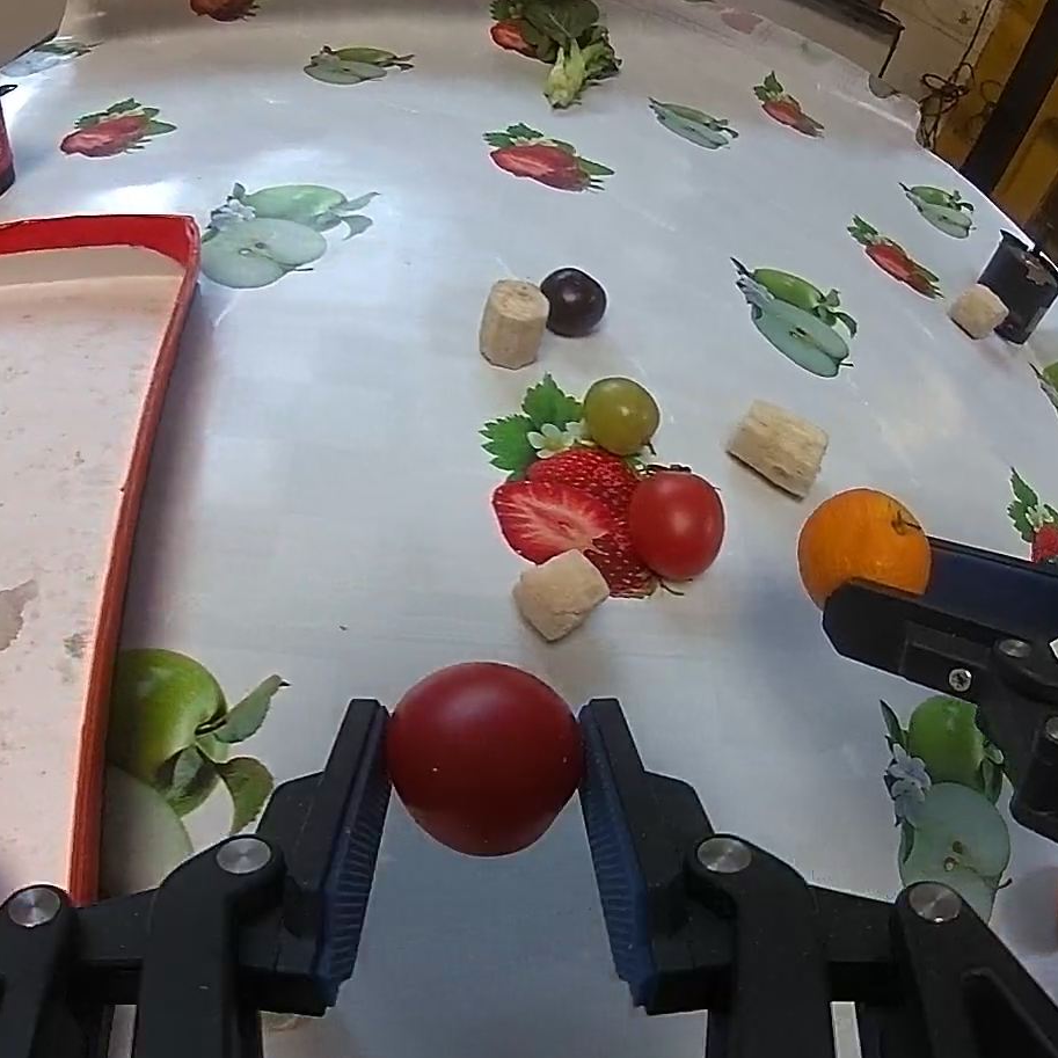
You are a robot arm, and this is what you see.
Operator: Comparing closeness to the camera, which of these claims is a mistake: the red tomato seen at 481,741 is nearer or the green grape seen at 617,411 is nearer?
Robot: the green grape is nearer
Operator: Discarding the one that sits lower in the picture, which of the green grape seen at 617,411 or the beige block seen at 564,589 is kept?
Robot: the green grape
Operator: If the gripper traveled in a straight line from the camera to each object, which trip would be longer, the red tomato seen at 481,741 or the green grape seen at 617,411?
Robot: the green grape
